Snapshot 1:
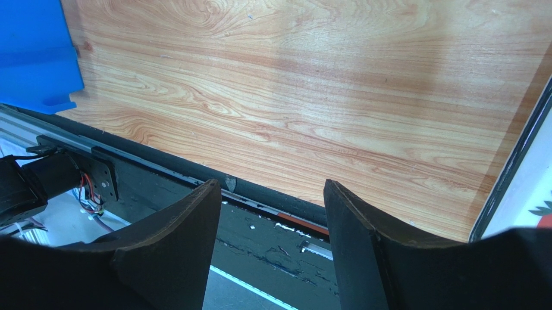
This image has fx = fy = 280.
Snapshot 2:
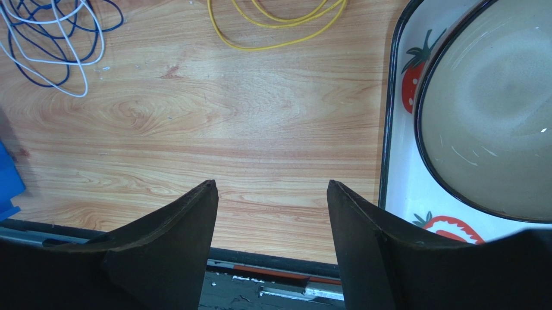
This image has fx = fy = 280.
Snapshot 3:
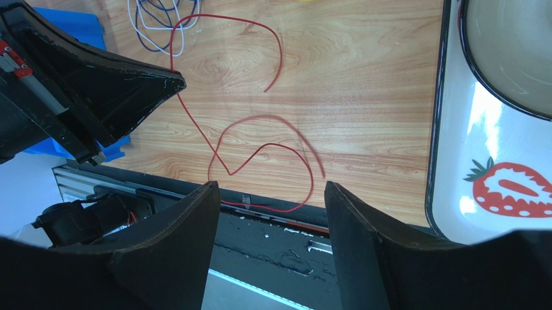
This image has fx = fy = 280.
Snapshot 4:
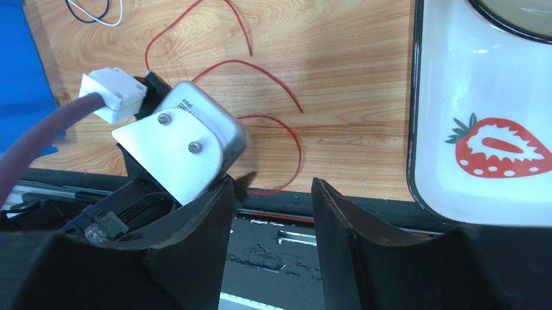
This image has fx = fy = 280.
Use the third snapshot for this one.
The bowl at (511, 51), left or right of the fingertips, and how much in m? right 0.154
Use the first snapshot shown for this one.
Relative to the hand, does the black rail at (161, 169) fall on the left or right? left
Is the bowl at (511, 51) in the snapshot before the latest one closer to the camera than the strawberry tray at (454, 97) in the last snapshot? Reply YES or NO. YES
